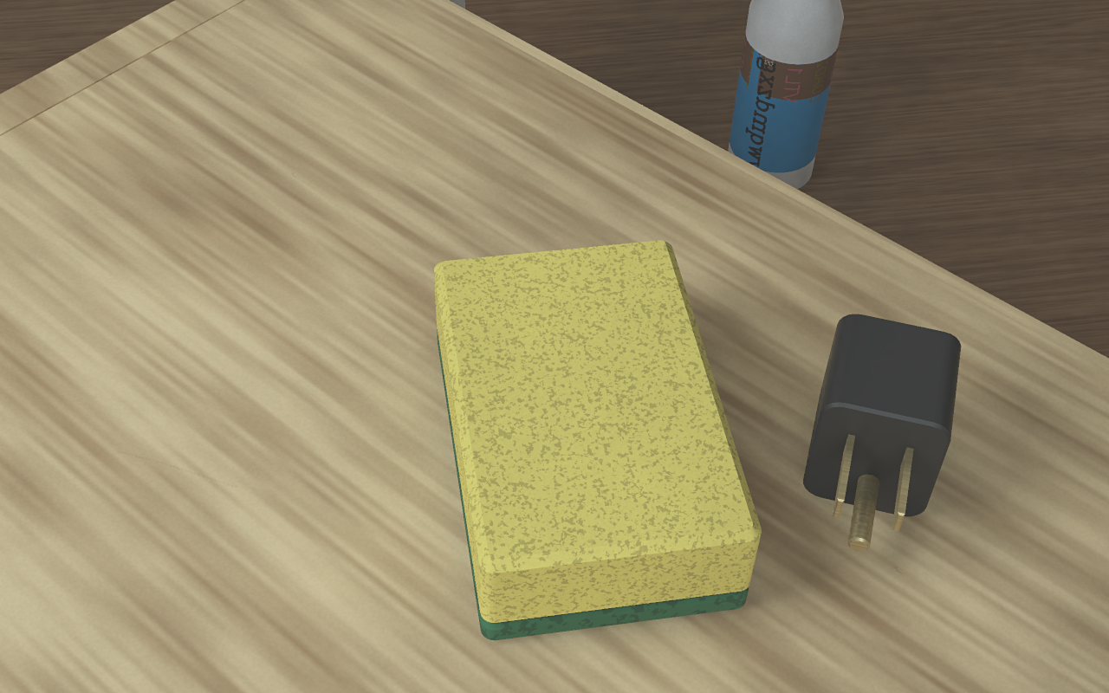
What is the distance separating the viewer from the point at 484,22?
1.504 feet

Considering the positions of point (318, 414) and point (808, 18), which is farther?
point (808, 18)

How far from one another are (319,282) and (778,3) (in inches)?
15.79

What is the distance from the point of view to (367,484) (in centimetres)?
33.5

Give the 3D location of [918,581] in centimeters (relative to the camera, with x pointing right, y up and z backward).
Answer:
(8.1, -5.2, -32.1)

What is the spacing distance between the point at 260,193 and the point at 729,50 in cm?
52.5

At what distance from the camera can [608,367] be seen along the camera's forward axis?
324mm

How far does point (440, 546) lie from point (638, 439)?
0.052m

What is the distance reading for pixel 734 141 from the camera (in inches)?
30.76

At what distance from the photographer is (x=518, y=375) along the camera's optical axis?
32.1 cm

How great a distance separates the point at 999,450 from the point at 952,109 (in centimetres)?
53.4

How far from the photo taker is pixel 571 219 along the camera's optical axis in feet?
1.306

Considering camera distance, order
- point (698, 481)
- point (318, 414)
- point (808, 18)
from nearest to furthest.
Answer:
point (698, 481) → point (318, 414) → point (808, 18)

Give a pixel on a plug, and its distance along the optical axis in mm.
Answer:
[882, 420], 311 mm

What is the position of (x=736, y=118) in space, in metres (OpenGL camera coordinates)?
(0.097, 0.122, -0.772)

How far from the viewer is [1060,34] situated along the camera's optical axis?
89.4cm

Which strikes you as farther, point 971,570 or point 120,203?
point 120,203

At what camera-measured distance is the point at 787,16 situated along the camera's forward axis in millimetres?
709
